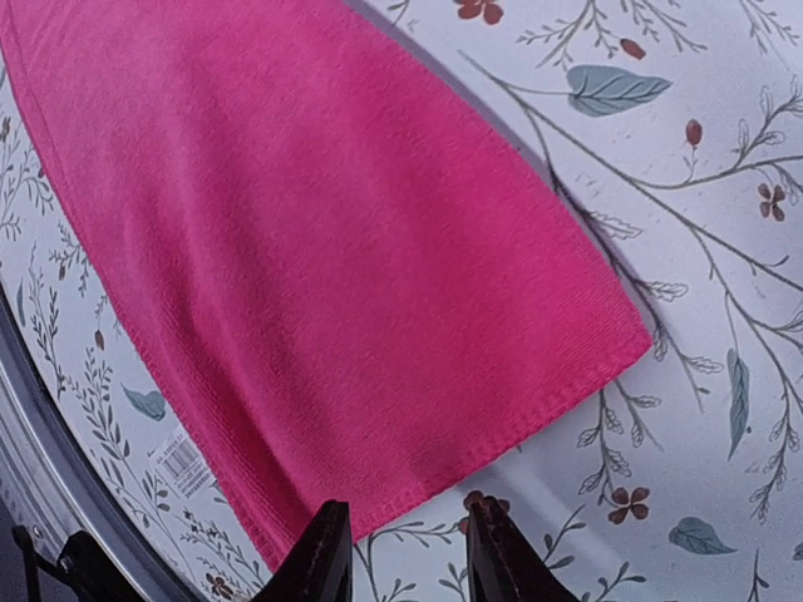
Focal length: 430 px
In the picture, would the small barcode sticker be moved right or left to get to the pink towel at [360, 301]?
Answer:
right
To be placed on the pink towel at [360, 301], does the small barcode sticker have to go down or up in the frame?
Answer:
up
